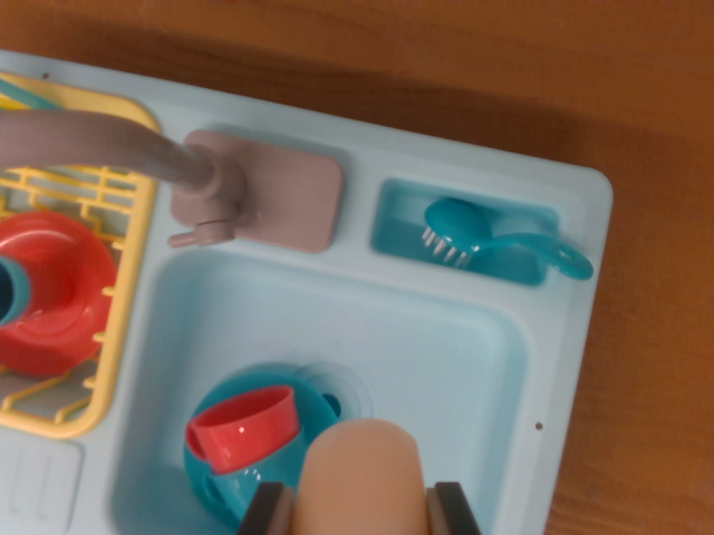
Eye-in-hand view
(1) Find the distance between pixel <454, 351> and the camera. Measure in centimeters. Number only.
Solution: 41.5
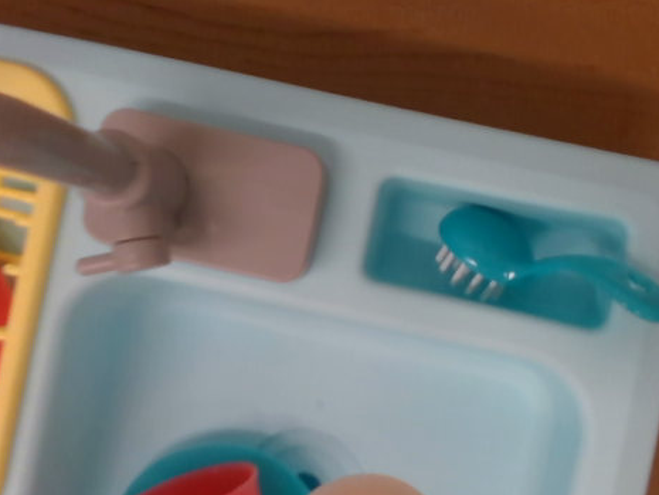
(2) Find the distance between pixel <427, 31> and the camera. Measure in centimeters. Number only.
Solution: 42.3
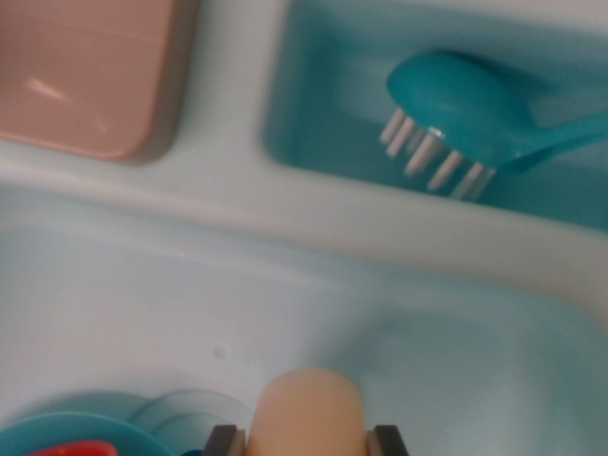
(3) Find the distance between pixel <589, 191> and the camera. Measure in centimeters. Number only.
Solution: 17.4
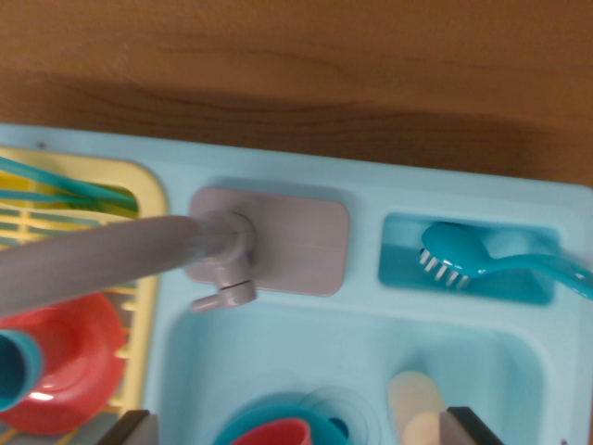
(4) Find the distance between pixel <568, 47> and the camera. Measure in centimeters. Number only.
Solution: 39.9
